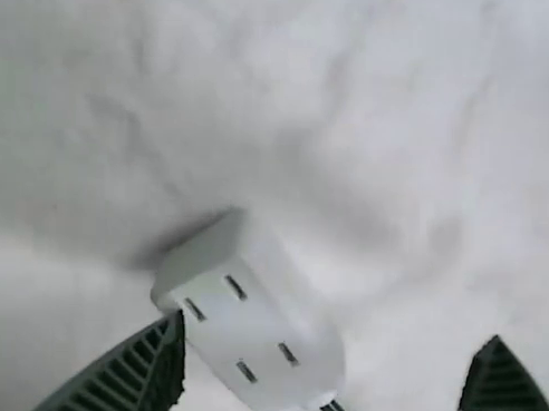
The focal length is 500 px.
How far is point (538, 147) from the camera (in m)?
0.126
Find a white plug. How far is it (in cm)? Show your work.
Location: (248, 345)
Endpoints: (207, 363), (303, 280)
Apparent size = sqrt((303 - 207)^2 + (363 - 280)^2) = 127 px
Physical size ≈ 3.4 cm
Depth = focal length * physical size / apparent size = 500 * 3.4 / 127 = 13.4 cm
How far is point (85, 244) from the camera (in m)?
0.132
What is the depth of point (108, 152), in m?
0.122
